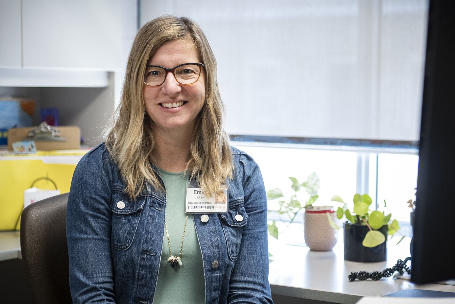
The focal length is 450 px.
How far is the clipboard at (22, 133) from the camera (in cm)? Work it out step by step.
Edges: (7, 140), (80, 137)
Real size: about 34.4 cm
Size in pixels = sqrt((80 - 7)^2 + (140 - 137)^2) = 73 px
Distance = focal length * real size / size in pixels = 450 * 34.4 / 73 = 212.1 cm
